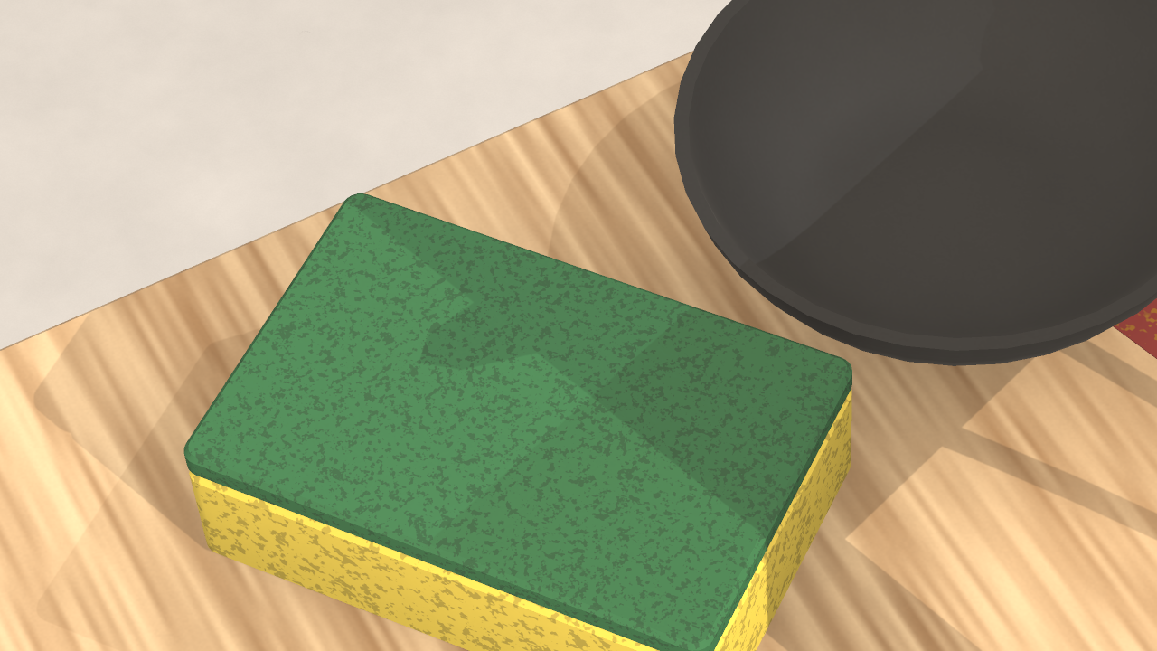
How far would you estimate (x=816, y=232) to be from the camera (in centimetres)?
71.3

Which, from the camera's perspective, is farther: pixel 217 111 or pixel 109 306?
pixel 217 111

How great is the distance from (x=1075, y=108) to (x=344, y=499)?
7.36 inches

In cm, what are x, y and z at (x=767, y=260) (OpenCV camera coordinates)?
(3.8, -1.3, 69.8)

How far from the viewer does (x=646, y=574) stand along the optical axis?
0.629m

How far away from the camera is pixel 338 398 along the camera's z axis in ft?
2.156

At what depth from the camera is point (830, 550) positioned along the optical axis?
2.200ft

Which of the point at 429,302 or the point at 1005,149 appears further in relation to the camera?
the point at 1005,149

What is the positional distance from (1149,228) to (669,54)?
121.8 centimetres

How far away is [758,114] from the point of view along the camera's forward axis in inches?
28.39

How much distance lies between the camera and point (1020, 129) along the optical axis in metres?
0.727

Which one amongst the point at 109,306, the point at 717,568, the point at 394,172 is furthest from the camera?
the point at 394,172

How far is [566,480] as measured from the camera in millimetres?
643

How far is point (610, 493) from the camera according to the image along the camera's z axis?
25.22 inches

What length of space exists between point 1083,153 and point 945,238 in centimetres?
3.7

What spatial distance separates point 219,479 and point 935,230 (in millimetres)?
162

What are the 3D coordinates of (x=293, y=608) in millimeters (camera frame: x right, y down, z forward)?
(-55, 55, 669)
